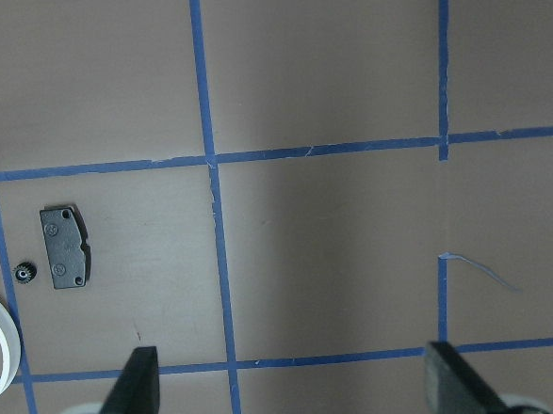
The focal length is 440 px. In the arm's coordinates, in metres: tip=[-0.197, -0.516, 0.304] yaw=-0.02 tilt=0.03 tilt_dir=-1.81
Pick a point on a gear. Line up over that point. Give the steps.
Gear: at (24, 271)
Where the gripper would land: (269, 210)
Gap right in the picture ≈ -0.269 m
Gap up in the picture ≈ -0.062 m
Picture right, in the arm's axes = (cos(yaw), sin(yaw)) = (cos(-0.02), sin(-0.02)) = (1.000, -0.020)
Picture up, in the arm's axes = (-sin(yaw), cos(yaw)) = (0.020, 1.000)
Move = gap right * picture right + gap up * picture up = -0.269 * (1.000, -0.020) + (-0.062) * (0.020, 1.000) = (-0.270, -0.057) m
New position = tip + move = (-0.197, -0.516) + (-0.270, -0.057) = (-0.467, -0.573) m
Distance to move = sqrt((-0.270)^2 + (-0.057)^2) = 0.276 m
Already lined up (within 0.02 m)? 0.276 >= 0.02, so no
